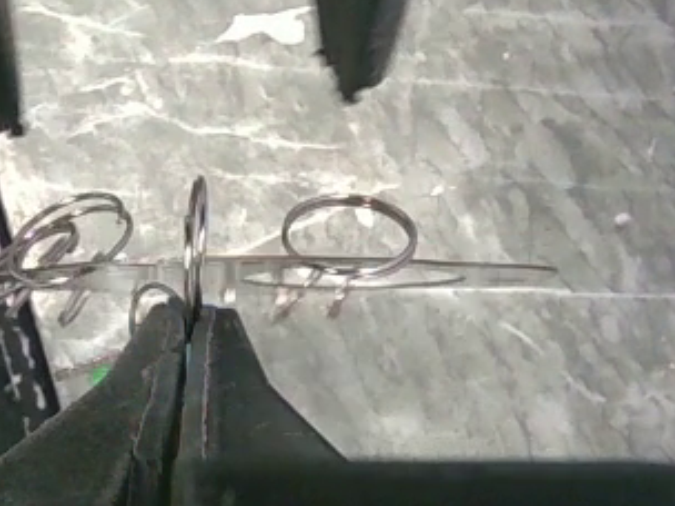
Input: What distance is there between point x=294, y=45 and point x=345, y=267 (centimetres)?
Output: 8.8 cm.
Input: Camera-to-point x=232, y=267 range (centimetres)?
Output: 36.7 cm.
Input: What's the z-distance of point x=345, y=267 from the camera (centimetres)?
Output: 36.7 cm.
